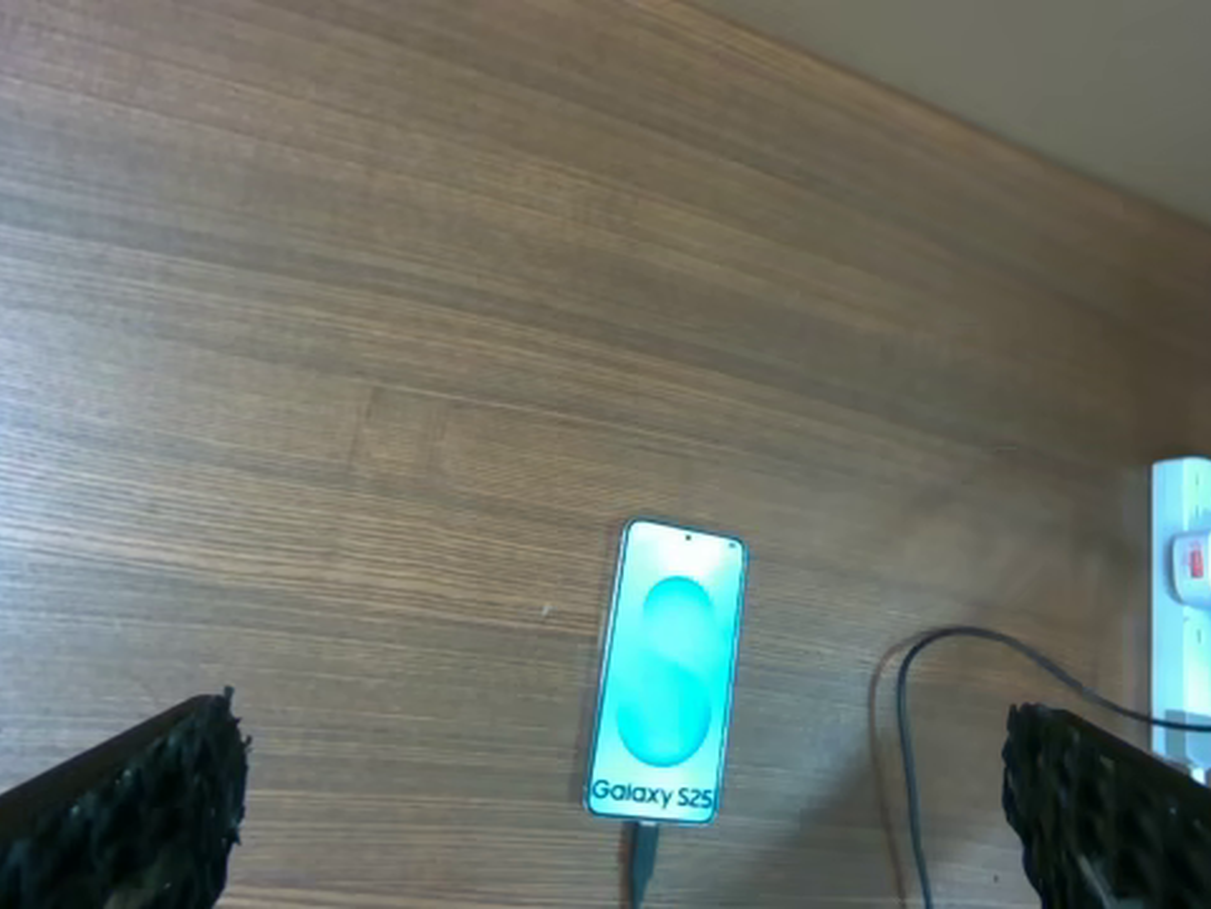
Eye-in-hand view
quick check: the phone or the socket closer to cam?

the phone

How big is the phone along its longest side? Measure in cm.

14.5 centimetres

